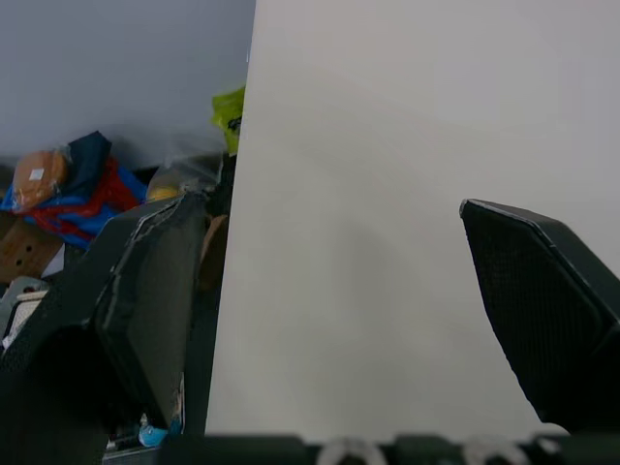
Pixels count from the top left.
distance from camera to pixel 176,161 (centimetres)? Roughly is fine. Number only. 102
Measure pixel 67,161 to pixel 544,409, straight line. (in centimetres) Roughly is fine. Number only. 109
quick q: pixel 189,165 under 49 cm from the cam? no
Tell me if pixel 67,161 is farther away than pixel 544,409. yes
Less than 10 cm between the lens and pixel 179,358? yes
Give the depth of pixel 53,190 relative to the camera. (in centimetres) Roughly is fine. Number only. 89
